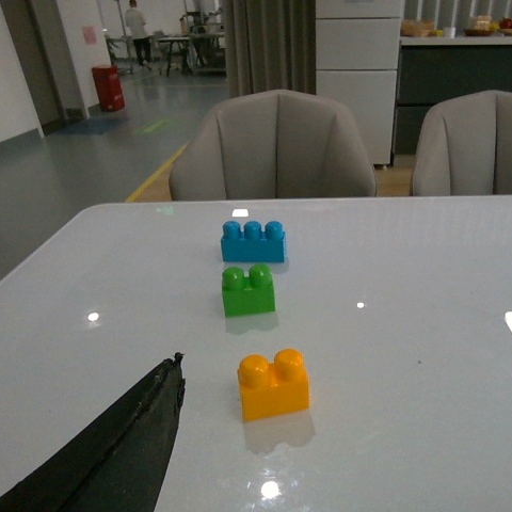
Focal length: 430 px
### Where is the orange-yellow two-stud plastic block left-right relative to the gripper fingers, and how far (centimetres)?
Left: 3.7 cm.

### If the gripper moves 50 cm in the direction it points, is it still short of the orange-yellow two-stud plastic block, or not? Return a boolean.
False

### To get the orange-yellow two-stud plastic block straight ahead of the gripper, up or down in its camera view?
Down.

